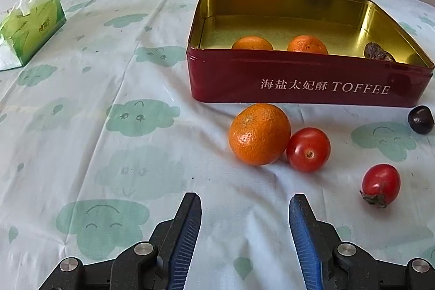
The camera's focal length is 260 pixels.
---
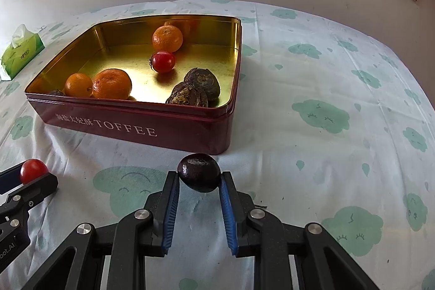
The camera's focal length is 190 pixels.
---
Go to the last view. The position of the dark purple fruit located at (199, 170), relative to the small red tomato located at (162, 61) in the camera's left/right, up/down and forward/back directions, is 4.3 cm right, 10.3 cm down and 9.8 cm back.
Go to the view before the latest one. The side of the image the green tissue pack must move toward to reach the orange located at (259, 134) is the right.
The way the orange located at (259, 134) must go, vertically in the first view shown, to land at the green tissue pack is up.
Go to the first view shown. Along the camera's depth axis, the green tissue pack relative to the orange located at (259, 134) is farther.
